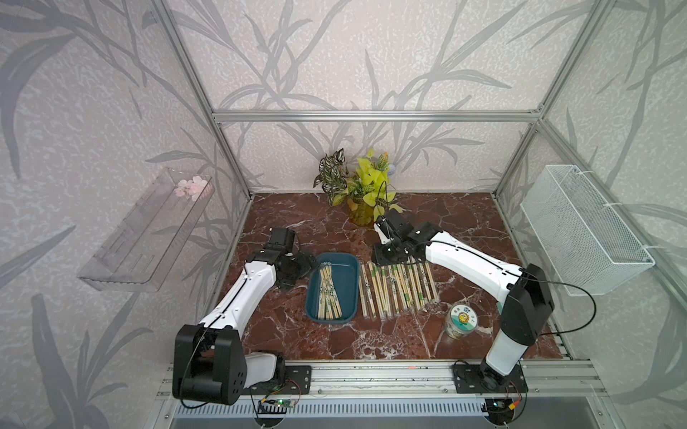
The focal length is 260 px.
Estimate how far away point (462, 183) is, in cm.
124.5
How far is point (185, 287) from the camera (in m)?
0.849
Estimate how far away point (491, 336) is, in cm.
82.9
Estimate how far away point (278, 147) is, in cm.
108.6
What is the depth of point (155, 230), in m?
0.732
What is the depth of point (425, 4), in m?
0.731
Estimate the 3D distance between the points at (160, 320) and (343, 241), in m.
0.621
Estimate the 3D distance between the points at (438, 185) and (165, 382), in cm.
122.5
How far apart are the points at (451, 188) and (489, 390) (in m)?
0.823
